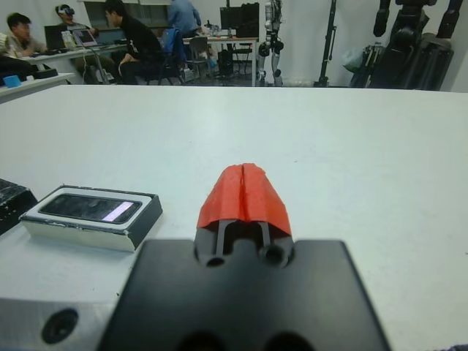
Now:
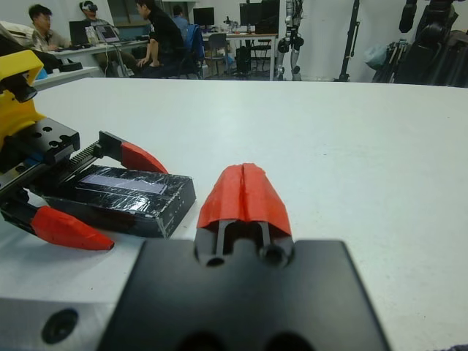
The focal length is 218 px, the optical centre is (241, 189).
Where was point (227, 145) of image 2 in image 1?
[207, 153]
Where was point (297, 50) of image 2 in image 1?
[277, 54]
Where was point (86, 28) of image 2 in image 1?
[62, 33]
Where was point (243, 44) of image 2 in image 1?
[225, 48]
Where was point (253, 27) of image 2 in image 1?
[234, 31]
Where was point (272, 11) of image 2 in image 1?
[252, 15]
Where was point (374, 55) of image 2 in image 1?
[351, 58]
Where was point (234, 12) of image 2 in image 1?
[214, 15]
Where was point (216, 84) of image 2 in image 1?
[197, 90]
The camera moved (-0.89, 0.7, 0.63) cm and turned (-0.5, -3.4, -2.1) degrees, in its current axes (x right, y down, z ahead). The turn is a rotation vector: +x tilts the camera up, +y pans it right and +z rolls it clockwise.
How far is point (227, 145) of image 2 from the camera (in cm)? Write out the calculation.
Same point in image 1: (207, 153)
Lens distortion: small
Corrected for the turn = (207, 153) rotated by (0.5, 3.4, 2.1) degrees = (221, 150)
Disparity in x = 221 − 227 = -6 px, too small to triangulate
Depth ≈ 29.6 cm
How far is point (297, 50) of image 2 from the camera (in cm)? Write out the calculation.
Same point in image 1: (277, 54)
Lens distortion: small
Corrected for the turn = (277, 54) rotated by (0.5, 3.4, 2.1) degrees = (296, 51)
Disparity in x = 296 − 297 = -1 px, too small to triangulate
Depth ≈ 205.6 cm
